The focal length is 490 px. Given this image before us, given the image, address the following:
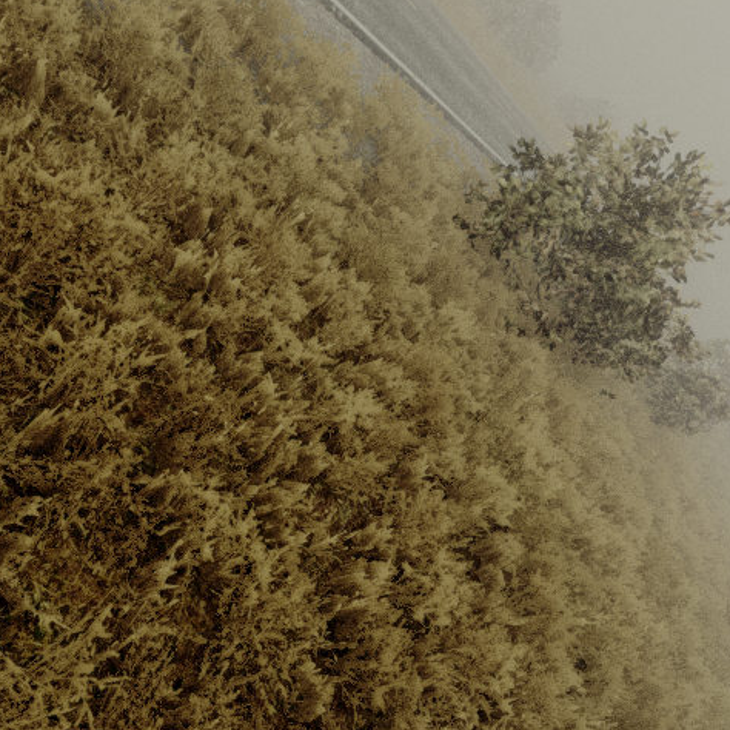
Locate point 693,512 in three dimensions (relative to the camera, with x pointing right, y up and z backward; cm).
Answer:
(751, -331, -1136)

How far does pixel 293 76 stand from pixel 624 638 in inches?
275

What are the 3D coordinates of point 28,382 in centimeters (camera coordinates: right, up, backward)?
(-179, -8, -270)

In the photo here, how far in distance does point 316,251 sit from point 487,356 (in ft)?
9.04

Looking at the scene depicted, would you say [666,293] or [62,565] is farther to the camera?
[666,293]

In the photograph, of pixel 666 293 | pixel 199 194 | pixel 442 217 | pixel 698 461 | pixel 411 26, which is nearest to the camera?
pixel 199 194

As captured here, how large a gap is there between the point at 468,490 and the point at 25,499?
3853 millimetres

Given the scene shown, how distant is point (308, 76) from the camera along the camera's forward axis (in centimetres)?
544

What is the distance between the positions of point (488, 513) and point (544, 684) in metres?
1.39

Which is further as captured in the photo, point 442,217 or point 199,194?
point 442,217

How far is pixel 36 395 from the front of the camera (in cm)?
270

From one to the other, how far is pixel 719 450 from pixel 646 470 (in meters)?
14.6

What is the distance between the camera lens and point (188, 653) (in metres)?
2.80

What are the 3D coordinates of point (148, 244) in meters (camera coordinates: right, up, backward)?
(-1.52, 0.86, -3.44)

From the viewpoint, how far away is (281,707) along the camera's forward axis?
307 centimetres

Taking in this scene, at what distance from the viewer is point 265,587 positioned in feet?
9.01

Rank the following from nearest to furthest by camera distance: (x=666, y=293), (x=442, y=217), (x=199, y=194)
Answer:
1. (x=199, y=194)
2. (x=442, y=217)
3. (x=666, y=293)

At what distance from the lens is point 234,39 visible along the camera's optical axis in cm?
473

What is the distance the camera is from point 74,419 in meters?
2.46

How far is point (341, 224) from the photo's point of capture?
521cm

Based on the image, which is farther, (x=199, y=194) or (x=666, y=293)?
(x=666, y=293)

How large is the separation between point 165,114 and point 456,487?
4.39 m

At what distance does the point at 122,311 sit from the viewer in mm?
2923
